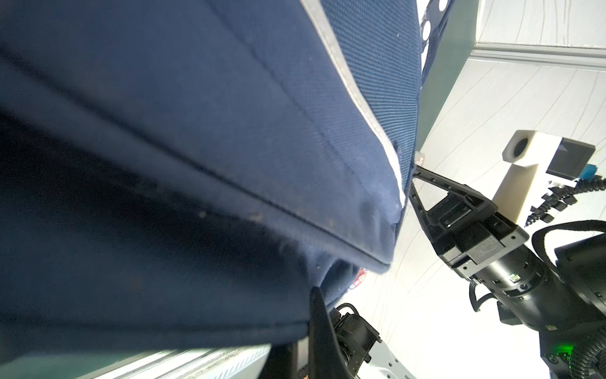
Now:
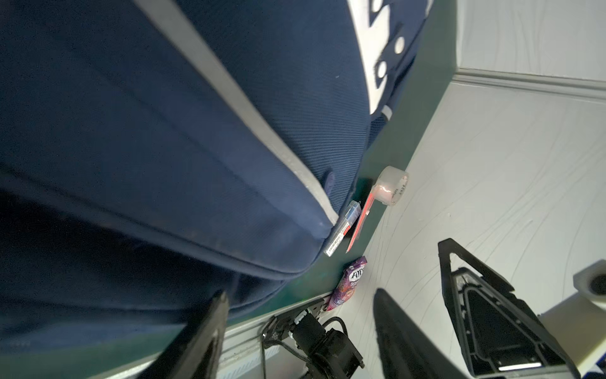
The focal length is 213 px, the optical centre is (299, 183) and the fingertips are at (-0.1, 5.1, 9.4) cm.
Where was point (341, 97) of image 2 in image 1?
[400, 61]
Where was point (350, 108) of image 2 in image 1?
[405, 74]
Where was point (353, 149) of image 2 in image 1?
[409, 121]
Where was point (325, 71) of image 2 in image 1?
[388, 29]
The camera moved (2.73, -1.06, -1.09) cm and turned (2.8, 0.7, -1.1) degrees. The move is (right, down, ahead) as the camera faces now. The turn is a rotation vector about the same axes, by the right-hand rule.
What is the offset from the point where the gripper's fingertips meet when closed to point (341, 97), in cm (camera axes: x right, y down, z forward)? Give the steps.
Match in image 1: (400, 61)
Lens distortion: small
Without the rotation = (400, 61) rotated by (-2.8, -0.7, 1.1) degrees = (396, 77)
Disparity in x = 396 − 341 = 55 px
Pixels from centre = 396 − 299 = 97 px
Depth = (focal length × move right − pixels from centre × move ahead) / disparity = (213 × 2.73 − 97 × (-1.09)) / 55 = (581.49 − (-105.73)) / 55 = 687.22 / 55 = 12.5 cm
Right of the camera ≈ 2.5 cm
Down from the camera ≈ -4.7 cm
Offset = (right, down, depth) − fingertips = (2.5, -4.7, 12.5) − (-0.1, 5.1, 9.4) = (2.6, -9.8, 3.1) cm
If I closed now, would that point be between the fingertips? no
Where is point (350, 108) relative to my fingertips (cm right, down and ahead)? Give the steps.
Match in image 1: (405, 74)
Lens distortion: small
Without the rotation = (405, 74) rotated by (-2.8, -0.7, 1.1) degrees = (401, 89)
Disparity in x = 401 − 350 = 51 px
Pixels from centre = 401 − 299 = 102 px
Depth = (focal length × move right − pixels from centre × move ahead) / disparity = (213 × 2.73 − 102 × (-1.09)) / 51 = (581.49 − (-111.18)) / 51 = 692.67 / 51 = 13.6 cm
Right of the camera ≈ 3.2 cm
Down from the camera ≈ -4.5 cm
Offset = (right, down, depth) − fingertips = (3.2, -4.5, 13.6) − (-0.1, 5.1, 9.4) = (3.3, -9.6, 4.2) cm
If I closed now, would that point be between the fingertips? no
